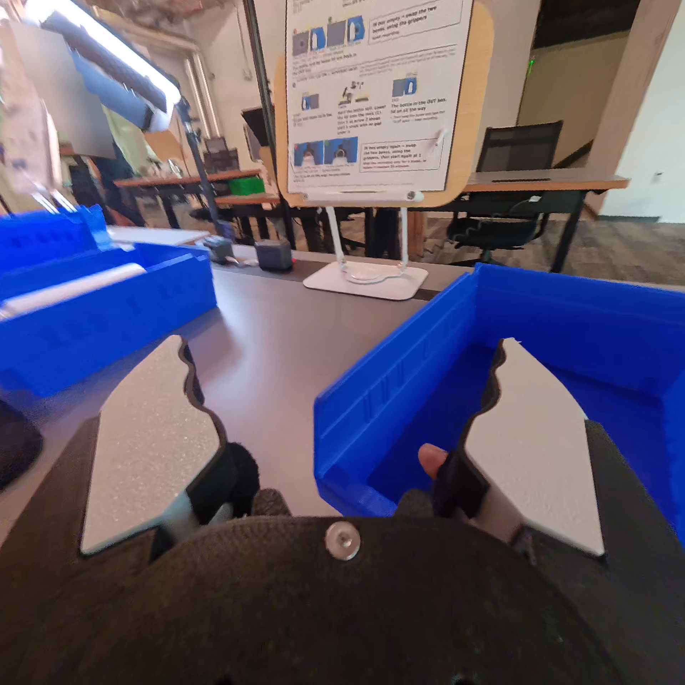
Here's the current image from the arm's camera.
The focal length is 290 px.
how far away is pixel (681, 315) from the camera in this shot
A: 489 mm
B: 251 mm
B: 251 mm
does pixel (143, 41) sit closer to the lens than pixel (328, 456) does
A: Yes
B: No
B: No
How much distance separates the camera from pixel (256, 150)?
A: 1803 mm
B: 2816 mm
B: 2816 mm
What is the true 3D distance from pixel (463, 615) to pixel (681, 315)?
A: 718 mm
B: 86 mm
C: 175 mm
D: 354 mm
D: 354 mm
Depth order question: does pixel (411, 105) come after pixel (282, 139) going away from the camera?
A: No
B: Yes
A: No
